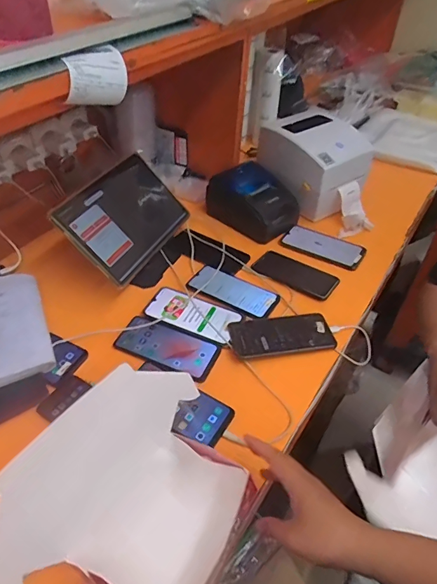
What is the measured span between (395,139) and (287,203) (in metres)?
0.554

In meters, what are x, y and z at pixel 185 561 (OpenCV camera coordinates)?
(-0.035, 0.289, 0.454)

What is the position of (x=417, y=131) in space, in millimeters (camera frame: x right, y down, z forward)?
(589, -474, 1248)

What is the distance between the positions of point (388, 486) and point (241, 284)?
0.393 meters

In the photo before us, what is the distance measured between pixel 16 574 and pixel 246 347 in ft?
1.309

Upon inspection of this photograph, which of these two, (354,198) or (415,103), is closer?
(354,198)

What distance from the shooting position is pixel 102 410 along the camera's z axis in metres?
0.479

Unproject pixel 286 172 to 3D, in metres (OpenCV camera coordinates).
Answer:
(0.155, -0.271, 0.956)

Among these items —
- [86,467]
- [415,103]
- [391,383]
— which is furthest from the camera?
[391,383]

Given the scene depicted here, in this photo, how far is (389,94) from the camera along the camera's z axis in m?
1.305

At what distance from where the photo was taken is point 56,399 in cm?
60.6

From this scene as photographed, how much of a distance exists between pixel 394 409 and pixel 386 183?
27.29 inches

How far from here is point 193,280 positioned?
0.780m

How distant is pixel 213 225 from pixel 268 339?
338mm

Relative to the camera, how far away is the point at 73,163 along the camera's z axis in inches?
38.91

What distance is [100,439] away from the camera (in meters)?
0.472

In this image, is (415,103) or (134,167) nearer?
(134,167)

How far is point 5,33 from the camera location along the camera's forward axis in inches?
21.72

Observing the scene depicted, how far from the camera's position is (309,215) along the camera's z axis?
3.134ft

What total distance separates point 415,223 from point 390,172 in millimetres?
252

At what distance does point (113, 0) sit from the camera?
2.124 ft

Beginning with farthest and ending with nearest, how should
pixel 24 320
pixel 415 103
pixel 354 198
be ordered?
pixel 415 103, pixel 354 198, pixel 24 320

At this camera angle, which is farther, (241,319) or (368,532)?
(241,319)
